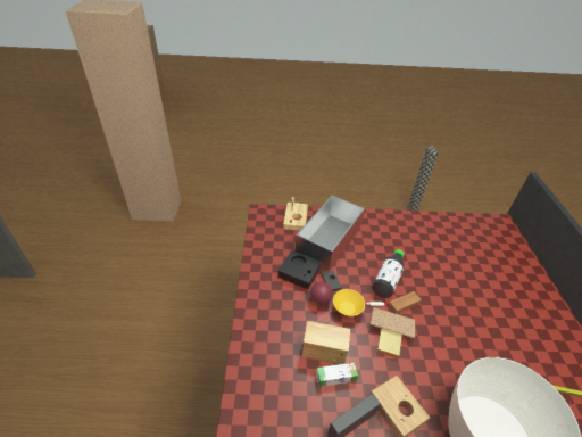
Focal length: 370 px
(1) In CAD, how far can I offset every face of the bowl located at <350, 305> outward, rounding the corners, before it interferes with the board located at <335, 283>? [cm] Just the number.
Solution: 3.2
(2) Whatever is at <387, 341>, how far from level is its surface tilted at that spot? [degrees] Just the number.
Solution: 1
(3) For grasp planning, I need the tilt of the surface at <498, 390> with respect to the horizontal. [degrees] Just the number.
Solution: 76
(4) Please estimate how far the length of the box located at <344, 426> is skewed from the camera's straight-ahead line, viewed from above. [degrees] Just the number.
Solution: 56
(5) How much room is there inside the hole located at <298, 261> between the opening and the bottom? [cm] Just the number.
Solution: 1.3
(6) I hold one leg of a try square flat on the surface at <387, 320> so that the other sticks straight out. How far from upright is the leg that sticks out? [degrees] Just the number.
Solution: 18
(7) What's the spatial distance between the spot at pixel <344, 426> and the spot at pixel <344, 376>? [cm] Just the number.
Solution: 12.7
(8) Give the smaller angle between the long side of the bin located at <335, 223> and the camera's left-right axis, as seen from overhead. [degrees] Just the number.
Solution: 58
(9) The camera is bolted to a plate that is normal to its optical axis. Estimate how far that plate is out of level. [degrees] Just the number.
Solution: 48
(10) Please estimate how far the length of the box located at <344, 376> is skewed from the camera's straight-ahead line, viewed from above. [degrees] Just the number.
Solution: 78
